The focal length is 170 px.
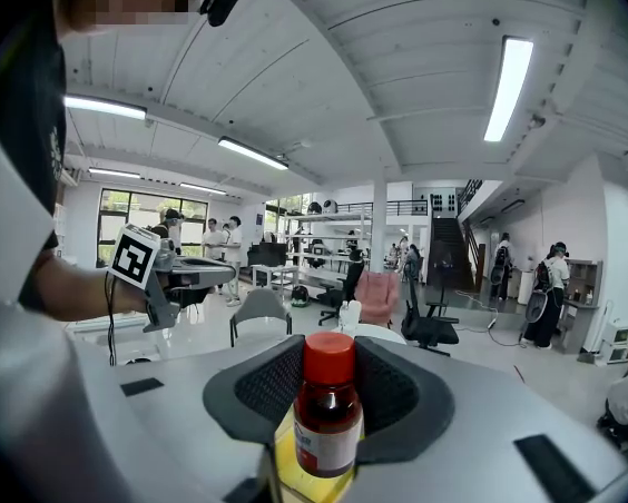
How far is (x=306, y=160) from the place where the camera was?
3.14 metres

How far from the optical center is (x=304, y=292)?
3286 millimetres

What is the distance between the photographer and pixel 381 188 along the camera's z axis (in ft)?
10.09

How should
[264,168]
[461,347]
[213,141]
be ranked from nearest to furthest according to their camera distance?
[461,347], [213,141], [264,168]

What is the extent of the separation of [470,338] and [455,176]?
8.912 feet

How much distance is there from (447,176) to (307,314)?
3.53 metres

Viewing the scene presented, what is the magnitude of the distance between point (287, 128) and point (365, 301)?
283.1 centimetres

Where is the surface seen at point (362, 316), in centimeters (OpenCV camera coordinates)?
(68.7, 93.9, 226.1)

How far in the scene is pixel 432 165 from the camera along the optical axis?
243.8cm

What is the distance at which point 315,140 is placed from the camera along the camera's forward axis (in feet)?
8.01

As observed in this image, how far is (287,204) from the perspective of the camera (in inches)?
224.76

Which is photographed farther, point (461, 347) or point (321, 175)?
point (321, 175)

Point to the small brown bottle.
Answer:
(329, 418)

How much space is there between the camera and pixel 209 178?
3.81m

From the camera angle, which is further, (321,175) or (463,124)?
(321,175)

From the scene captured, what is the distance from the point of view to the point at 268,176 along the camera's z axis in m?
4.07

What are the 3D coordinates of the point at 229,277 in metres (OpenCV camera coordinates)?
(-0.147, 0.045, 0.279)

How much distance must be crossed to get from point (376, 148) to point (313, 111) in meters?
1.21
